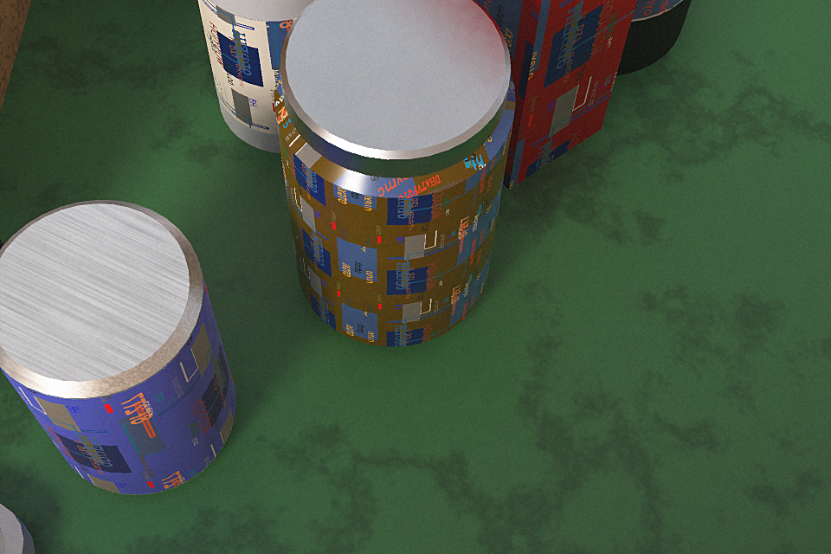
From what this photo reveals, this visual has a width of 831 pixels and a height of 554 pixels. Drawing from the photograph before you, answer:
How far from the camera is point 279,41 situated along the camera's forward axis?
1.578ft

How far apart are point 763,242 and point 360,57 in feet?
0.754

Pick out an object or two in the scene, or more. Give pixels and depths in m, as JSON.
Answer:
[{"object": "can", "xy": [116, 344], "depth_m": 0.386}]

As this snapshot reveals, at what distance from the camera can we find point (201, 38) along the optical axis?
58.2cm

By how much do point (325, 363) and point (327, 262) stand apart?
6.6 cm

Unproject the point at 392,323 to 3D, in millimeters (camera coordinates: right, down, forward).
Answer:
(-9, 19, 482)

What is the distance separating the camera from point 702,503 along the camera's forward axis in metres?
0.480

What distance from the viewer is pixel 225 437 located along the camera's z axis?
479mm

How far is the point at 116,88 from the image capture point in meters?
0.567

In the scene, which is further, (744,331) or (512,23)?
(744,331)

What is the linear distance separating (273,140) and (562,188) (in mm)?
133

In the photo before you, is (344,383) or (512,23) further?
(344,383)

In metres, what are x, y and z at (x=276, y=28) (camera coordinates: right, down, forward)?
(-0.055, -0.098, 0.474)

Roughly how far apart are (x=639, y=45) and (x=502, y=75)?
0.610 feet

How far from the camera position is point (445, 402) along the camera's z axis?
497mm

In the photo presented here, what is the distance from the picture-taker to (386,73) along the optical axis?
0.395 m

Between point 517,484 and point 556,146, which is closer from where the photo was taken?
point 517,484

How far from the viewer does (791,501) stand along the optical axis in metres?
0.481
